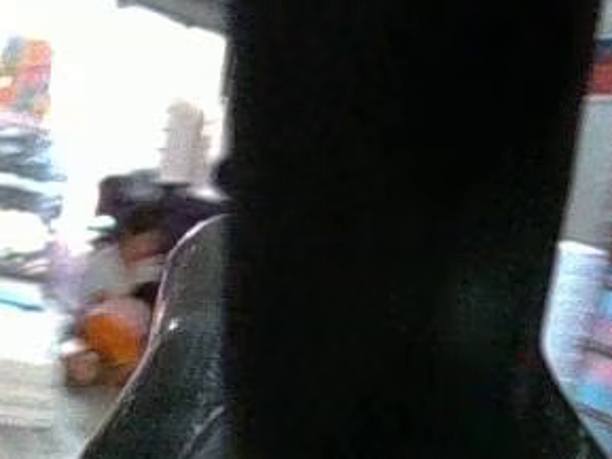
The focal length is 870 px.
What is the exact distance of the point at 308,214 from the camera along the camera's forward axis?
61 mm

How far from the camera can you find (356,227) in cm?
6.1

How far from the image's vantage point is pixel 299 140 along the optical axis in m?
0.060

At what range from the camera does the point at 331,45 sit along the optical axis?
0.057m

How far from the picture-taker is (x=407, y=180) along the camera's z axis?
60 millimetres

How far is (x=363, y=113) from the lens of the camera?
5.9cm

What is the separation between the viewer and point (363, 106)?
0.058m

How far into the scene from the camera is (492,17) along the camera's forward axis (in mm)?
56

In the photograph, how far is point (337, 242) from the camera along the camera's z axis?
0.201ft
